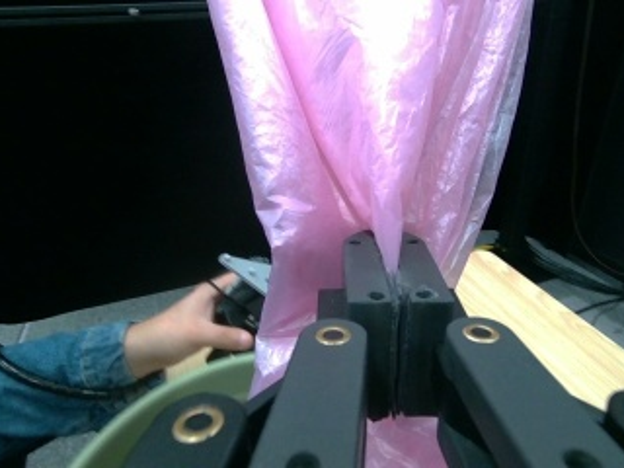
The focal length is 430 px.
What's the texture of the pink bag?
Shiny and wrinkled
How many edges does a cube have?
A cube has 12 edges.
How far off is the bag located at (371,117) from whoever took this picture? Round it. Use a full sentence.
The bag located at (371,117) appears at a camera distance of 4 inches.
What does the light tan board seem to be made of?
It seems to be made of wood.
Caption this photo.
A black gripper pinches a pink plastic bag while someone's hand holds a device nearby.
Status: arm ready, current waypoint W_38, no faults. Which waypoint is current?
W_38
